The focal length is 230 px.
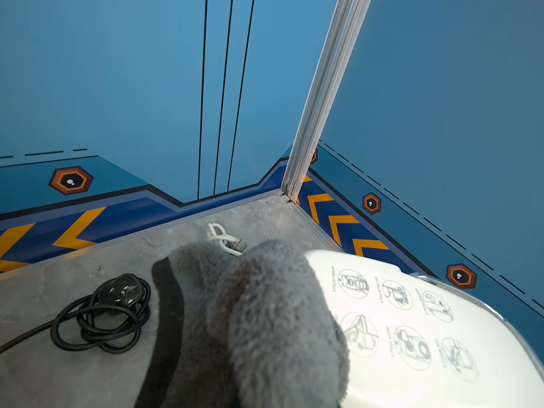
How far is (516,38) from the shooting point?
11.07 inches

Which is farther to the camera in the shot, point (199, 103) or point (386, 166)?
point (386, 166)

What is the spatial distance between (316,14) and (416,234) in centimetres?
43.8

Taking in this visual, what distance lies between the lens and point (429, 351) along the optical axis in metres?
0.131

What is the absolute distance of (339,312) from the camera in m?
0.140

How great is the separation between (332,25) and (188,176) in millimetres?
397

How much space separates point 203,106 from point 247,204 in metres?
0.238

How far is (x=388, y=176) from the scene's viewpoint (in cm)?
45.9

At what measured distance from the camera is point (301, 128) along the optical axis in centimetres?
57.0

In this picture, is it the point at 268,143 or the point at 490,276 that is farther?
the point at 268,143

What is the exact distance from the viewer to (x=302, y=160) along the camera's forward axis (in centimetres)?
61.1

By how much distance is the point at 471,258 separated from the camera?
37.9 cm

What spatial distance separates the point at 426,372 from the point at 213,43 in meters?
0.418

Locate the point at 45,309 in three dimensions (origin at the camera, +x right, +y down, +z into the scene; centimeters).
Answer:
(-29.7, 13.1, 31.9)

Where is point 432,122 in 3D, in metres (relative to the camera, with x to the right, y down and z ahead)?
(0.278, -0.131, 0.376)

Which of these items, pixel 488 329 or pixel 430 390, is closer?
pixel 430 390

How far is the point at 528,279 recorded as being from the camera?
326 mm

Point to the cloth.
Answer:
(268, 318)
